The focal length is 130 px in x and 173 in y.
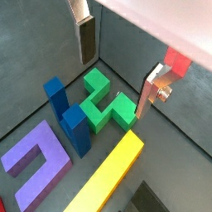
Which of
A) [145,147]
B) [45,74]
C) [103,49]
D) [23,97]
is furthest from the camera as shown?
[103,49]

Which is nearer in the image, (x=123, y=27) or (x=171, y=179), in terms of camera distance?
(x=171, y=179)

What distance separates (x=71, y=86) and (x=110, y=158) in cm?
21.1

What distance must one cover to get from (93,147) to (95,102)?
0.092 metres

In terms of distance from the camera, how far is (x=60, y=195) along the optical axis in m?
0.252

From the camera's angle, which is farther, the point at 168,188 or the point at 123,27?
the point at 123,27

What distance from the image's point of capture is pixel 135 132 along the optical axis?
0.315 meters

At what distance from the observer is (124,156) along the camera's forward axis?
0.817ft

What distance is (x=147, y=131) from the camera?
1.035 feet

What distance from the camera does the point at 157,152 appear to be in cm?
29.1

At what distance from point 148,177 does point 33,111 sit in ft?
0.982

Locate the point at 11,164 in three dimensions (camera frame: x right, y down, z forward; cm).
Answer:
(-18.0, 8.4, 25.1)

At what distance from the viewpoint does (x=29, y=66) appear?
0.322 metres

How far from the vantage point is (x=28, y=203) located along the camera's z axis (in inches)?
8.68

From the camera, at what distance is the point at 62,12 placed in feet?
1.168

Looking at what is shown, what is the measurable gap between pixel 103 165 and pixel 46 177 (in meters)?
0.109

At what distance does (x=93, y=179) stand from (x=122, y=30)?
12.61 inches

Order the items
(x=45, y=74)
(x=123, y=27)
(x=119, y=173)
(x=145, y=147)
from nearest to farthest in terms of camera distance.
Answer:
(x=119, y=173), (x=145, y=147), (x=45, y=74), (x=123, y=27)

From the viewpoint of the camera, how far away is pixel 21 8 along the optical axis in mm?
305

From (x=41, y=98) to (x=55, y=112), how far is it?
90 mm

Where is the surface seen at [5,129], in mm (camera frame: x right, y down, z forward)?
(-232, 40, 303)

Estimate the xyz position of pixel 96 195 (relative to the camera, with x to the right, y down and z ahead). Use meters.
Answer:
(-0.012, 0.113, 0.218)

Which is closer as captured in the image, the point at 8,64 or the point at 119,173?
the point at 119,173
